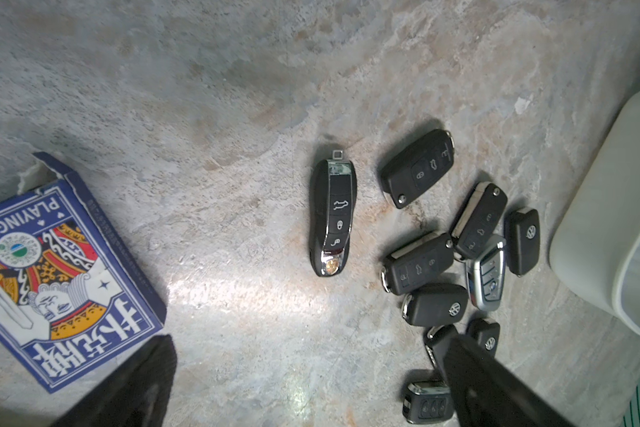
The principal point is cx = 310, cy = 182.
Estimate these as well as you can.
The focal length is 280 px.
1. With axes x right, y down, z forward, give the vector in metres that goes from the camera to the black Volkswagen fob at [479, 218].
[0.145, 0.024, 0.235]
